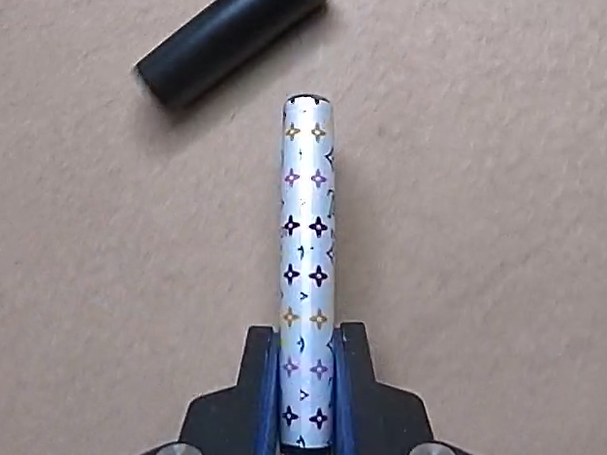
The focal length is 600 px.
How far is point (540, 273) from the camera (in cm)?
12.5
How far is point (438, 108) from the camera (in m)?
0.139
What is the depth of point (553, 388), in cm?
11.9
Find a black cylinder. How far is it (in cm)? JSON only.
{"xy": [250, 16], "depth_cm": 14.0}
